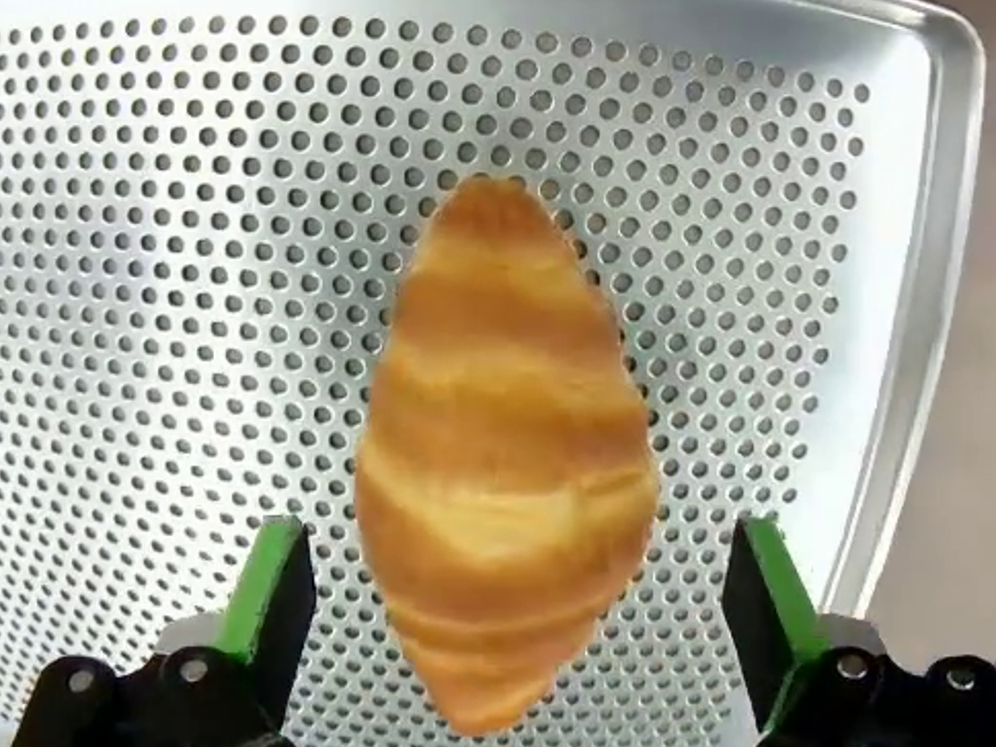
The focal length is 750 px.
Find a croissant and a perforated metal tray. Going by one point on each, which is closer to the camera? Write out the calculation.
Croissant: pixel (506, 493), depth ≈ 14.2 cm
Perforated metal tray: pixel (163, 146), depth ≈ 17.0 cm
Depths: 14.2 < 17.0
Answer: croissant
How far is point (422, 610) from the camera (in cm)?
15.5
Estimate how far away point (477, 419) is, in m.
0.143
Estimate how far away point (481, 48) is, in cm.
16.7
